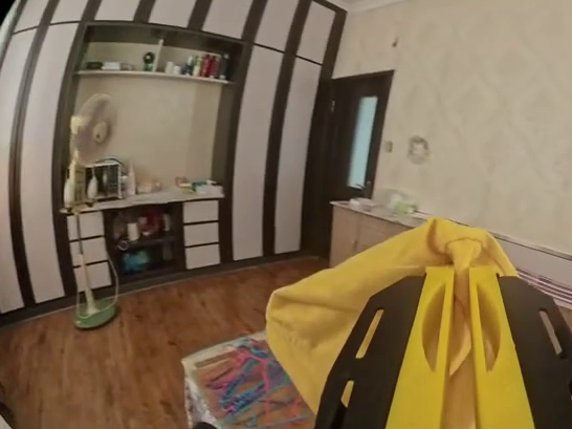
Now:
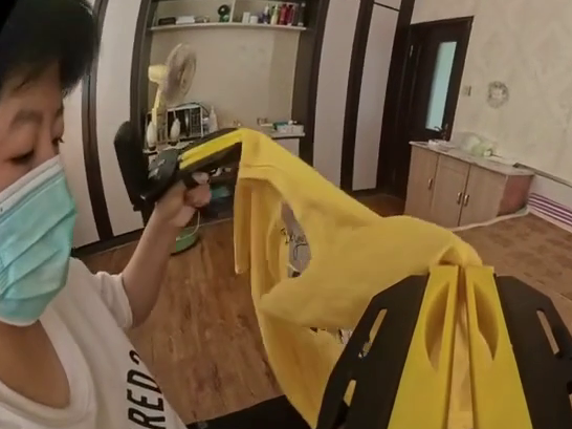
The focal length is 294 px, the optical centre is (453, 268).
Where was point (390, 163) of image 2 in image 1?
[312, 224]
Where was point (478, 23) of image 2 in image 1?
[399, 77]
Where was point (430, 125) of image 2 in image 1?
[351, 183]
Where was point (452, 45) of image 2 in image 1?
[373, 100]
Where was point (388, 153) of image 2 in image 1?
[310, 214]
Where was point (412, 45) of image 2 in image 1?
[333, 101]
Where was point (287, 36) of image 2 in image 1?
[209, 89]
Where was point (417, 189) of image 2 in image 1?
[340, 250]
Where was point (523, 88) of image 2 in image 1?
[444, 142]
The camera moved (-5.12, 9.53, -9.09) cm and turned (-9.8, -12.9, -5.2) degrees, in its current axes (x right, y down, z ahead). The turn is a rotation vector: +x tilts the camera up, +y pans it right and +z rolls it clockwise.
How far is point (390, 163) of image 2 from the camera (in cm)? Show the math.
Match in image 1: (312, 224)
Lens distortion: too large to triangulate
Estimated depth ≈ 377.4 cm
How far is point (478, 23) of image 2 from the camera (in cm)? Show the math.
Match in image 1: (399, 77)
Lens distortion: too large to triangulate
Estimated depth ≈ 250.8 cm
